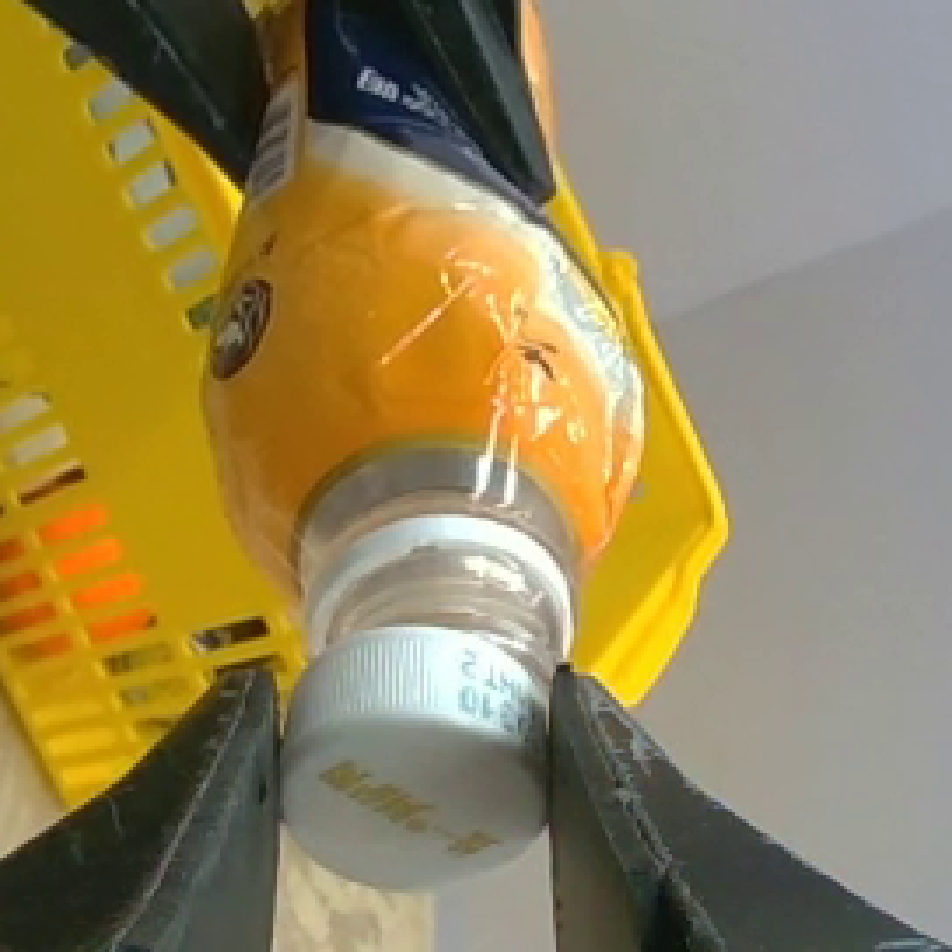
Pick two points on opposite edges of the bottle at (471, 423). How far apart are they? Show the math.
Physical size ≈ 5.7 cm
Endpoints: (208, 383), (637, 449)
Size in pixels = √((637 - 208)² + (449 - 383)²) = 434 px
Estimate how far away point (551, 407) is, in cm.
16.9
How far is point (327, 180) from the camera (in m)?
0.19
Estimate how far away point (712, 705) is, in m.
0.80
